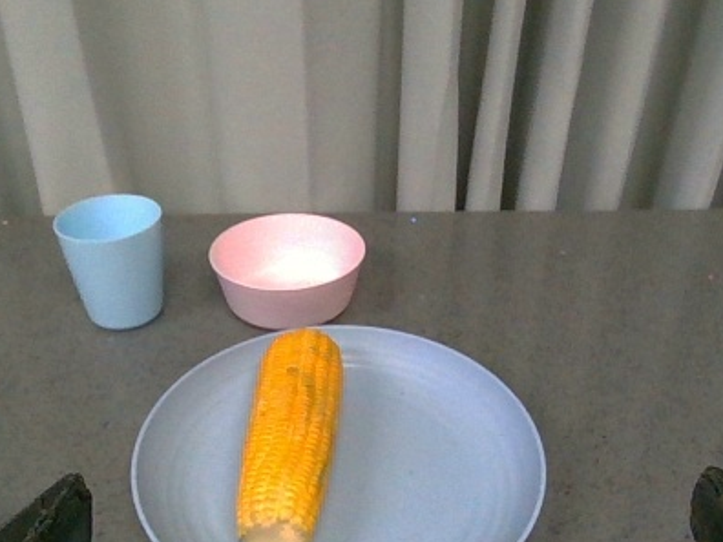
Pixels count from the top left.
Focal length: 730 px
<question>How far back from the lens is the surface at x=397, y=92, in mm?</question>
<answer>I'd say 687 mm.</answer>
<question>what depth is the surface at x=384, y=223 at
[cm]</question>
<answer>That's 70.5 cm.</answer>
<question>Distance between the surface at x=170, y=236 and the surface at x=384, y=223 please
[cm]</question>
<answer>The distance is about 20.2 cm.</answer>
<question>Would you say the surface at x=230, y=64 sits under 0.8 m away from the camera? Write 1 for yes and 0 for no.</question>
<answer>1</answer>
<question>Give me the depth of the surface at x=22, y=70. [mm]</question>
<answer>Roughly 628 mm.</answer>
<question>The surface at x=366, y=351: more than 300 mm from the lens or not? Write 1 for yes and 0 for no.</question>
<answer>1</answer>
